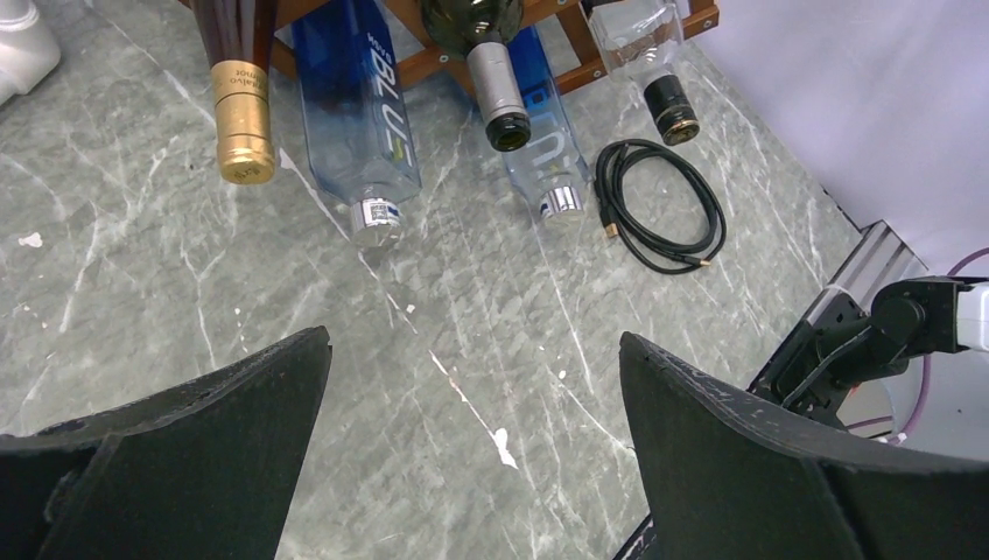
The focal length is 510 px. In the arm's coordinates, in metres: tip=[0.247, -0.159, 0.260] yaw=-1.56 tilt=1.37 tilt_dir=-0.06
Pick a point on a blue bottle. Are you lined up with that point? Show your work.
Blue bottle: pixel (358, 134)
Where the gripper would land if lowered straight down: (366, 454)
Error right in the image ≈ -0.043 m
Error up in the image ≈ 0.191 m
Image right, in the arm's axes = (cos(yaw), sin(yaw)) = (cos(-1.56), sin(-1.56)) = (0.011, -1.000)
Image up, in the arm's axes = (-sin(yaw), cos(yaw)) = (1.000, 0.011)
Move = error right * image right + error up * image up = -0.043 * (0.011, -1.000) + 0.191 * (1.000, 0.011) = (0.191, 0.045) m
New position = tip + move = (0.247, -0.159) + (0.191, 0.045) = (0.438, -0.114) m
Distance to move = sqrt(0.191^2 + 0.045^2) = 0.196 m
Lined up (within 0.02 m)? 0.196 >= 0.02, so no
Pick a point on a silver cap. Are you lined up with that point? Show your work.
Silver cap: pixel (376, 218)
Where the gripper would land if lowered straight down: (366, 454)
Error right in the image ≈ -0.023 m
Error up in the image ≈ 0.138 m
Image right, in the arm's axes = (cos(yaw), sin(yaw)) = (cos(-1.56), sin(-1.56)) = (0.011, -1.000)
Image up, in the arm's axes = (-sin(yaw), cos(yaw)) = (1.000, 0.011)
Move = error right * image right + error up * image up = -0.023 * (0.011, -1.000) + 0.138 * (1.000, 0.011) = (0.138, 0.025) m
New position = tip + move = (0.247, -0.159) + (0.138, 0.025) = (0.385, -0.134) m
Distance to move = sqrt(0.138^2 + 0.025^2) = 0.140 m
Lined up (within 0.02 m)? 0.140 >= 0.02, so no
